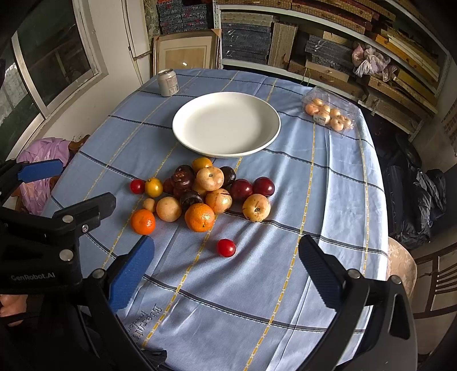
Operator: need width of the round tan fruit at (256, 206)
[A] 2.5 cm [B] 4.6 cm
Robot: B
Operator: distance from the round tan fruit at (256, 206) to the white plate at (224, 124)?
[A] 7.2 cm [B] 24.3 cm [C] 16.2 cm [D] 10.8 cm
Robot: B
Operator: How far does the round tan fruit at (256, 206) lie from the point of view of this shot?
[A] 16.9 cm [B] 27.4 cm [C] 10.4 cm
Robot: B
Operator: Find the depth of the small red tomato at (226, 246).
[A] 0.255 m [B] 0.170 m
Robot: A
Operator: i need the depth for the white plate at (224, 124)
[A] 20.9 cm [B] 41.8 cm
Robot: B
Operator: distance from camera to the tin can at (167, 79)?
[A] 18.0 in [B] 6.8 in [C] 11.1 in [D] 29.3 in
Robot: A
